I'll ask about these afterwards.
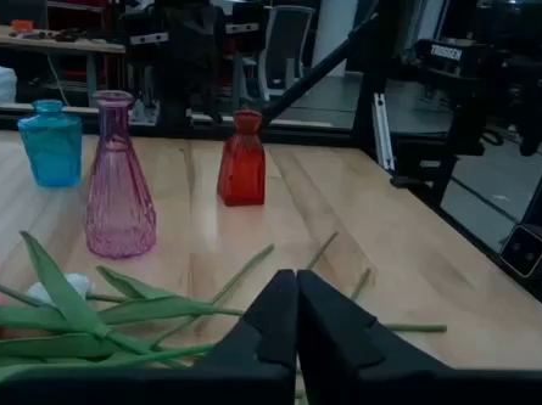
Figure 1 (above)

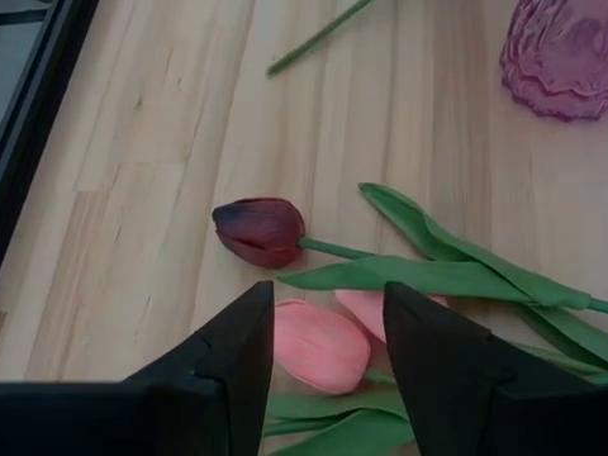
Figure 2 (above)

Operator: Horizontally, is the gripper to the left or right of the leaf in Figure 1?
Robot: right
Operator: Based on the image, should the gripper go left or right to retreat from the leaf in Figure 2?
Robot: left
